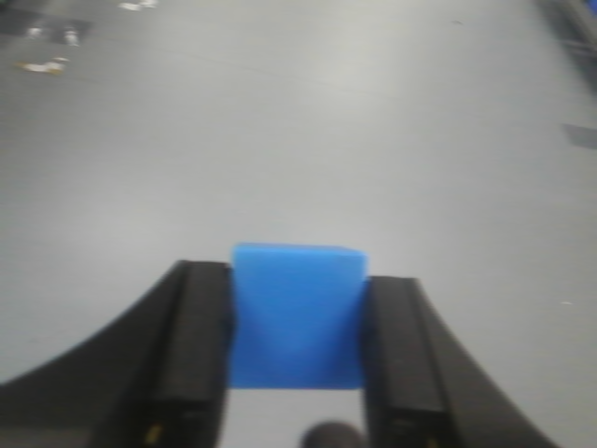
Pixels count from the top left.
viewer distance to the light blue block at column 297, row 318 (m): 0.12
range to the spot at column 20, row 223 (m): 1.20
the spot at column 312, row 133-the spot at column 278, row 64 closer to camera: spot at column 312, row 133
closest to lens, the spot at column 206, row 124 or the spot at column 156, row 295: spot at column 156, row 295
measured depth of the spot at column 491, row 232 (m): 1.41
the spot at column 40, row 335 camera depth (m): 1.02
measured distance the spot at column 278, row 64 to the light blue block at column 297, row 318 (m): 1.80
